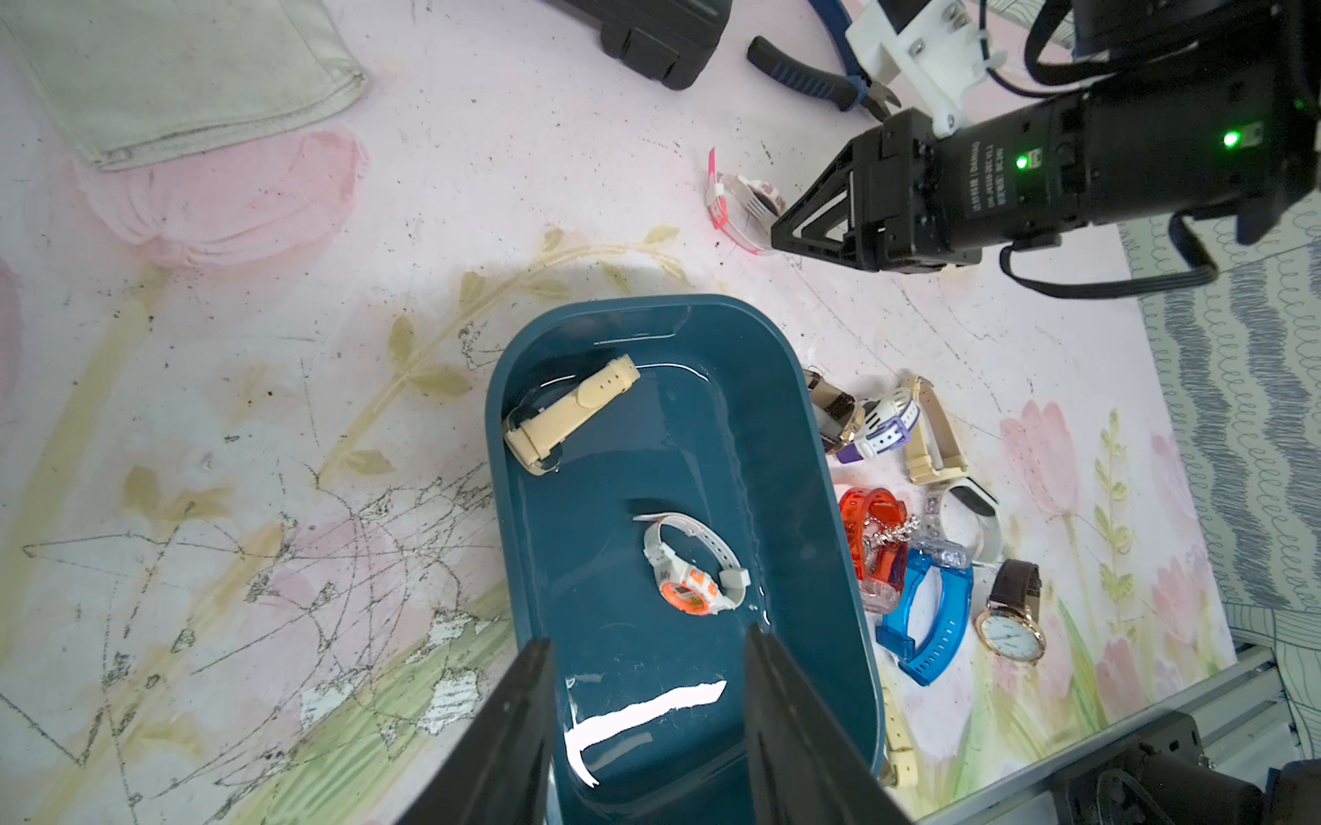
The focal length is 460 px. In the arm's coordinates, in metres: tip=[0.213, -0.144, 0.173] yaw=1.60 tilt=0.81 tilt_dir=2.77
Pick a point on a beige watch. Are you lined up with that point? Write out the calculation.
Beige watch: pixel (924, 474)
Where the gripper would land if it went straight down: (534, 587)
Offset right in the image ≈ 0.272 m
Offset up in the image ≈ 0.063 m
Image right, in the arm's axes = (cos(yaw), sin(yaw)) = (cos(1.60), sin(1.60)) = (-0.029, 1.000)
Image up, in the arm's axes = (-sin(yaw), cos(yaw)) = (-1.000, -0.029)
Move = offset right × image right + offset up × image up = 0.272 × (-0.029, 1.000) + 0.063 × (-1.000, -0.029) = (-0.071, 0.270) m
New position = tip + move = (0.213, -0.144) + (-0.071, 0.270) = (0.142, 0.126) m
Length of the move = √((-0.071)² + 0.270²) = 0.279 m
Lined up (within 0.02 m)? 0.279 ≥ 0.02, so no
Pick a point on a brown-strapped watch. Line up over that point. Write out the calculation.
Brown-strapped watch: pixel (1006, 623)
Where the gripper would land if it went straight down: (534, 587)
Offset right in the image ≈ 0.331 m
Offset up in the image ≈ -0.035 m
Image right, in the arm's axes = (cos(yaw), sin(yaw)) = (cos(1.60), sin(1.60)) = (-0.029, 1.000)
Image up, in the arm's axes = (-sin(yaw), cos(yaw)) = (-1.000, -0.029)
Move = offset right × image right + offset up × image up = 0.331 × (-0.029, 1.000) + (-0.035) × (-1.000, -0.029) = (0.025, 0.332) m
New position = tip + move = (0.213, -0.144) + (0.025, 0.332) = (0.238, 0.188) m
Length of the move = √(0.025² + 0.332²) = 0.333 m
Lined up already (within 0.02 m)? 0.333 ≥ 0.02, so no
